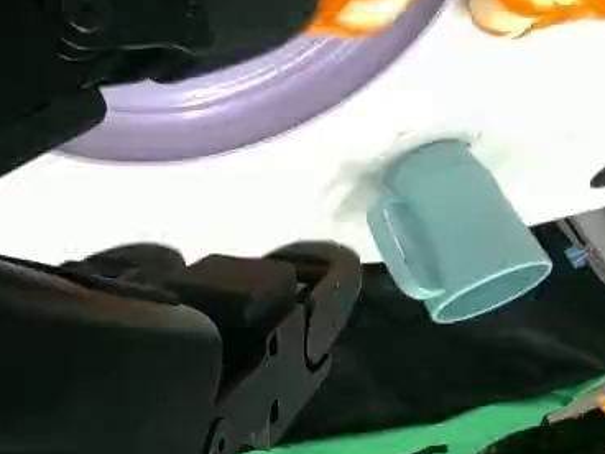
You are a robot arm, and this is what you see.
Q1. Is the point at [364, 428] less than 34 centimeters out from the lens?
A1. no

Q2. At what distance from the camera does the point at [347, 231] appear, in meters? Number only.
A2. 0.482

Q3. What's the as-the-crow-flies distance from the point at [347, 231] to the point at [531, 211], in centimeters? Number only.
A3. 20.4

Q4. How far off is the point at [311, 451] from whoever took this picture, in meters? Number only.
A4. 0.761

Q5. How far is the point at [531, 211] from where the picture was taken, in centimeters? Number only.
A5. 59.4

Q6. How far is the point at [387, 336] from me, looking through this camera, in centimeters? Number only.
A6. 85.0

